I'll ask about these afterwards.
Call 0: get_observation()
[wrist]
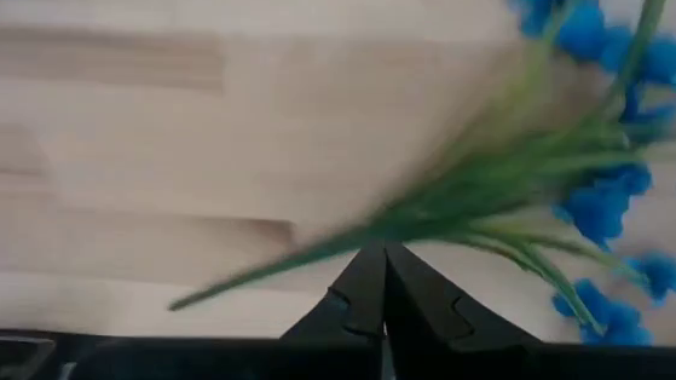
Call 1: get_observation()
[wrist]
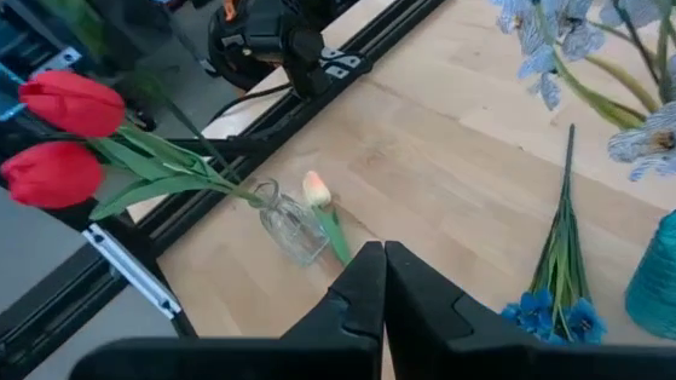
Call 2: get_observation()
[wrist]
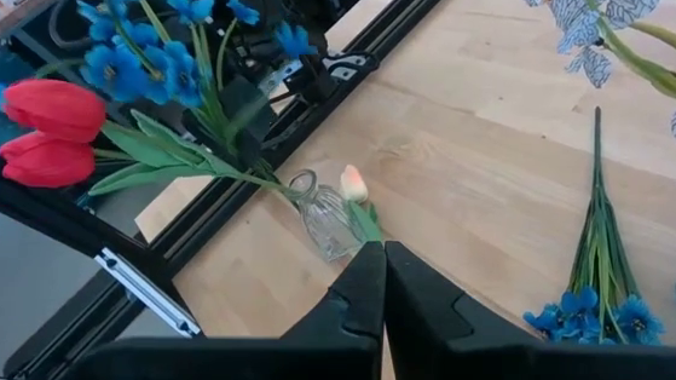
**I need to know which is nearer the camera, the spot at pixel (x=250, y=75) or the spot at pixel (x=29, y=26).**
The spot at pixel (x=250, y=75)

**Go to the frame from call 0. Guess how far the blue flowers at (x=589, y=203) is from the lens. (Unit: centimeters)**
18.8 cm

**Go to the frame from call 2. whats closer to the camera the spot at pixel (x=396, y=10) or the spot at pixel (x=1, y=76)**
The spot at pixel (x=396, y=10)

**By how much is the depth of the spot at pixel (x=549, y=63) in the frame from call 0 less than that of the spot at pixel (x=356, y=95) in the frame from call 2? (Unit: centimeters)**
43.6 cm

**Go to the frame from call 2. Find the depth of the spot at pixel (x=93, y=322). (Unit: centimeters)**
54.1 cm

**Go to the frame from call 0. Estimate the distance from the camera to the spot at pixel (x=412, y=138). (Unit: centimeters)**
19.5 cm

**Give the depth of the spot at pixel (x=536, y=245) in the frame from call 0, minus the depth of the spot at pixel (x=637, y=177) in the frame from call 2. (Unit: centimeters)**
-14.5 cm

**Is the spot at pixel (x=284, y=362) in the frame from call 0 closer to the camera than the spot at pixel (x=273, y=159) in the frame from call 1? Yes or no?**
Yes

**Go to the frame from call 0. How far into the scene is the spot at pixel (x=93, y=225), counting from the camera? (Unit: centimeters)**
22.6 cm

